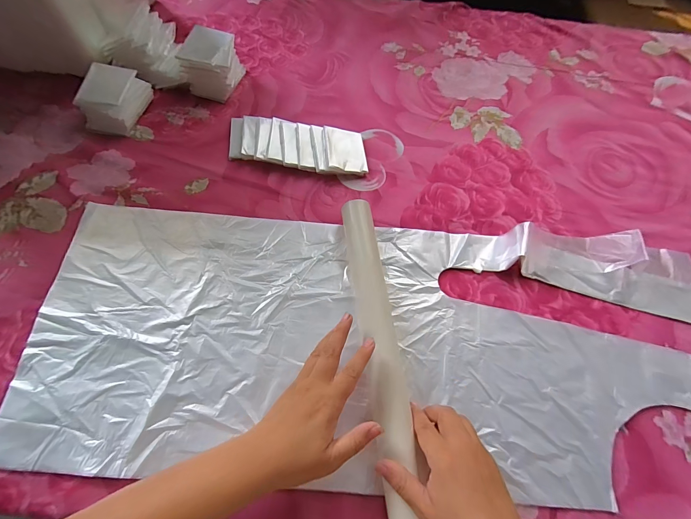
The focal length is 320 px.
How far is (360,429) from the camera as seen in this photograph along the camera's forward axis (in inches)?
10.87

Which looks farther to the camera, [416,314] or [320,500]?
[416,314]

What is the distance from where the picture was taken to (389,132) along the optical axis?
0.52 metres

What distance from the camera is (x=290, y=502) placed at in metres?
0.30

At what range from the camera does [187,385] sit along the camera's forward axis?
34.3 cm

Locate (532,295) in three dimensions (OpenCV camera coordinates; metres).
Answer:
(0.242, 0.047, 0.408)

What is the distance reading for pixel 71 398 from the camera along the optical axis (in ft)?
1.08

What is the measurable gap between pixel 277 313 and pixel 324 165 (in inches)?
8.90

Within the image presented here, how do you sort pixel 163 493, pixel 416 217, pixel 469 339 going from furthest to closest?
pixel 416 217
pixel 469 339
pixel 163 493

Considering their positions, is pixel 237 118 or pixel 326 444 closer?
pixel 326 444

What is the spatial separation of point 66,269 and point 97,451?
8.52 inches

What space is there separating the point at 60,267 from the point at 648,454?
70.4 cm

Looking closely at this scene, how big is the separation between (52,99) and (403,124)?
559 millimetres

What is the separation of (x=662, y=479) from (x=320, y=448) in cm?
36.4

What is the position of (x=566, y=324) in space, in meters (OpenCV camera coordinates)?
(0.271, 0.080, 0.388)

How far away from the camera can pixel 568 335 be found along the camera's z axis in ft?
1.25

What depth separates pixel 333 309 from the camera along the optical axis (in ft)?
1.27

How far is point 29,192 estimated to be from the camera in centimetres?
42.9

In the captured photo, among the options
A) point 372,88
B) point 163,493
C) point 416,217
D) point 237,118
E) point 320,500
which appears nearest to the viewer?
point 163,493

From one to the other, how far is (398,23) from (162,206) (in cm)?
57.4

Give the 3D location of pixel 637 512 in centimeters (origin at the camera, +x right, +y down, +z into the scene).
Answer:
(28.9, 25.0, 31.2)

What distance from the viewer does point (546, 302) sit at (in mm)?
405

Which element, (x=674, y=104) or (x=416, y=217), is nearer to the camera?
(x=416, y=217)
